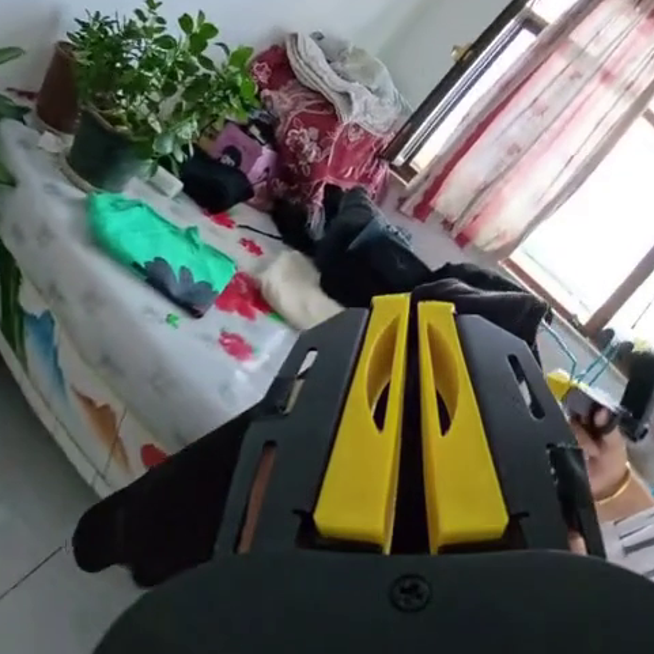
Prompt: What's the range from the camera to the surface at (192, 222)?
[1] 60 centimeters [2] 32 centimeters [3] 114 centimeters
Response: 3

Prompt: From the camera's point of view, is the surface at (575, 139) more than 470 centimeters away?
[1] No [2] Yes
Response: 1

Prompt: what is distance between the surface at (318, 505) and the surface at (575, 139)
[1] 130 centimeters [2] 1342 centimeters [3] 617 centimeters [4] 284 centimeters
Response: 4

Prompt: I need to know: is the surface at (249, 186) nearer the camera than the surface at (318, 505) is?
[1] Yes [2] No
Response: 2

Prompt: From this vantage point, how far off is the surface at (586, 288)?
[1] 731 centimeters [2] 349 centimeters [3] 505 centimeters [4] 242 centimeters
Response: 4

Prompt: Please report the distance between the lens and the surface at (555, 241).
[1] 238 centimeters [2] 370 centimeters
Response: 1

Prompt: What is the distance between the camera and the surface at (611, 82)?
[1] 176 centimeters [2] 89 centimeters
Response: 1

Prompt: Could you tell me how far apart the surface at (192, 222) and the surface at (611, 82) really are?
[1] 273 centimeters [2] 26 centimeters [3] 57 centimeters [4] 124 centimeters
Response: 1

